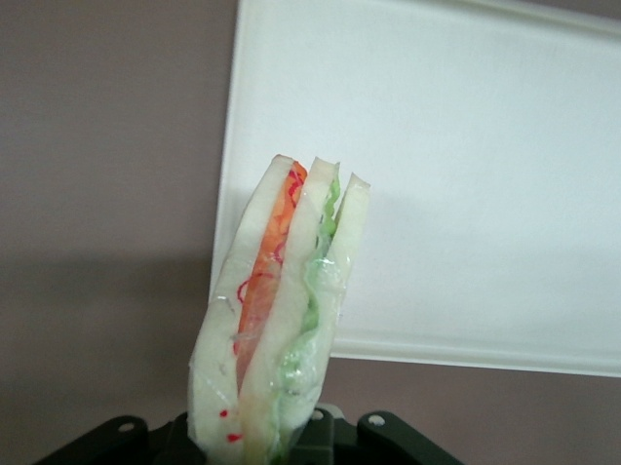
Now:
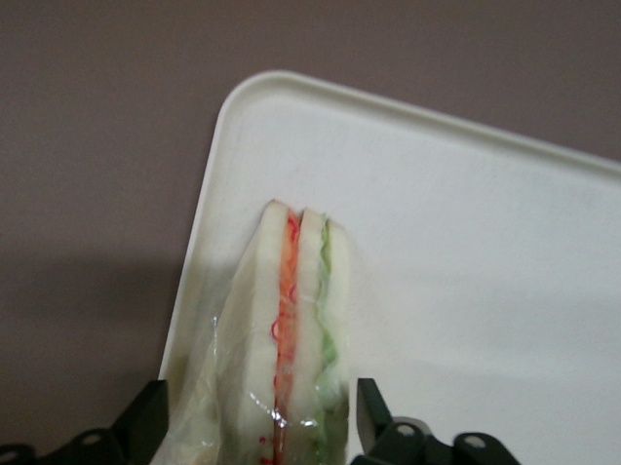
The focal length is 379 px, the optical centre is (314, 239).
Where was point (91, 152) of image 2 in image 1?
[140, 53]
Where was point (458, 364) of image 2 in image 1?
[445, 207]
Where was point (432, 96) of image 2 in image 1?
out of view
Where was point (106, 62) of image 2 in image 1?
out of view
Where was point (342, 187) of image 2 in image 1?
[344, 70]
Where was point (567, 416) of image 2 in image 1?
[531, 243]
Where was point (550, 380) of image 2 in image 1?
[517, 217]
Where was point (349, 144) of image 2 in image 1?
[347, 34]
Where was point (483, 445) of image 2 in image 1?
on the gripper
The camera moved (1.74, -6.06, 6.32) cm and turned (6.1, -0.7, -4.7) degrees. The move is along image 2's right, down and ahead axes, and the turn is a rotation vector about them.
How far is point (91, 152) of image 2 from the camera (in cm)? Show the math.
Match in image 1: (140, 53)
Lens distortion: small
With the camera's turn undone = (140, 53) rotated by (-6.1, 0.7, 4.7) degrees = (167, 89)
Shift in x = 167 - 91 = 76 px
Pixels from centre = 167 - 314 = -147 px
Depth = (focal length * move right - pixels from centre * move ahead) / shift = (379 * 1.74 - (-147) * 6.32) / 76 = (659.46 - (-929.04)) / 76 = 1588.5 / 76 = 20.9 cm
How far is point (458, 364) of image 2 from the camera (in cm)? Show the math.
Match in image 1: (445, 207)
Lens distortion: small
With the camera's turn undone = (445, 207) rotated by (-6.1, 0.7, 4.7) degrees = (450, 258)
Shift in y = 258 - 364 = -106 px
Pixels from centre = 258 - 239 = 19 px
Depth = (focal length * move down - pixels from centre * move ahead) / shift = (379 * (-6.06) - 19 * 6.32) / (-106) = (-2296.74 - 120.08) / (-106) = -2416.82 / (-106) = 22.8 cm
